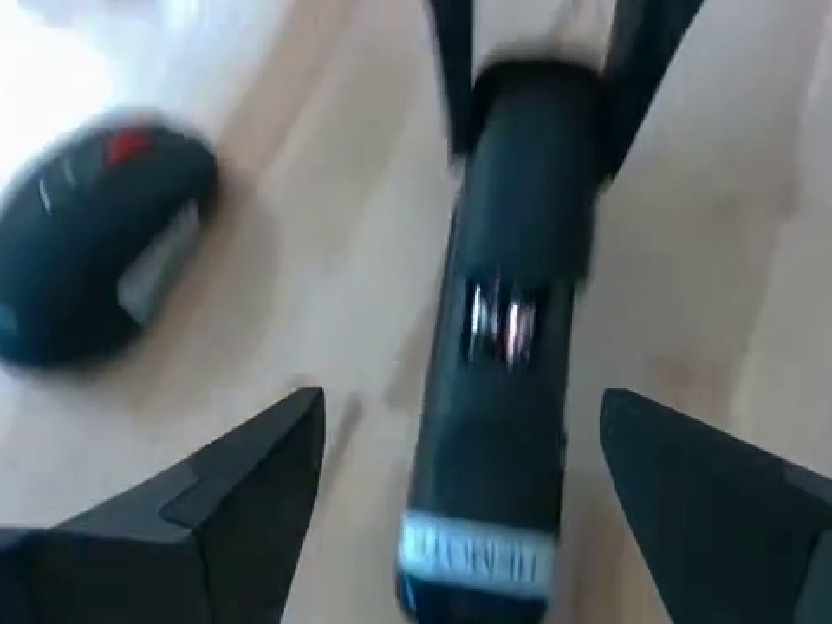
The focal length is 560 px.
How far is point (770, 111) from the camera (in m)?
0.20
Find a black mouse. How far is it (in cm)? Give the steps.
Pixel: (96, 231)
Endpoints: (22, 364), (150, 122)
Size in the image = sqrt((150 - 22)**2 + (364 - 122)**2) = 274 px
Physical size ~ 9.1 cm
Distance = focal length * physical size / size in the image = 560 * 9.1 / 274 = 18.6 cm
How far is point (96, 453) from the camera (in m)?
0.19
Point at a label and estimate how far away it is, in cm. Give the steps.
Pixel: (465, 553)
Endpoints: (398, 543), (552, 568)
Size in the image = sqrt((552 - 398)**2 + (568 - 543)**2) = 156 px
Physical size ~ 4.1 cm
Distance = focal length * physical size / size in the image = 560 * 4.1 / 156 = 14.7 cm
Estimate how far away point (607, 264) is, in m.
0.19
